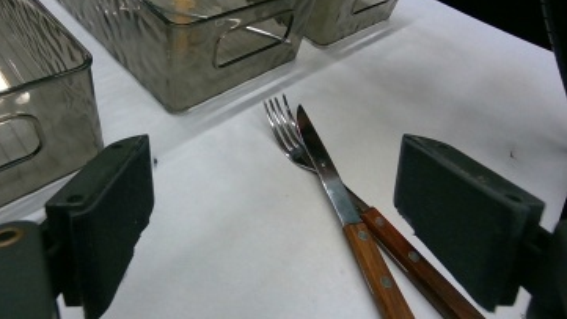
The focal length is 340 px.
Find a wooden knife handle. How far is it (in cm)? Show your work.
Position in the image: (388, 297)
Opposite edges: (364, 279), (386, 267)
Size in the image = √((386 - 364)² + (279 - 267)²) = 25 px
Real size ≈ 1.4 cm
Distance from the camera = focal length × real size / size in the image = 340 × 1.4 / 25 = 19.0 cm
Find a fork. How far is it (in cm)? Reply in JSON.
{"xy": [440, 293], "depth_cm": 18.6}
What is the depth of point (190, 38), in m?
0.216
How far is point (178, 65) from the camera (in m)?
0.226
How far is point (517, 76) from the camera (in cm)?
39.2
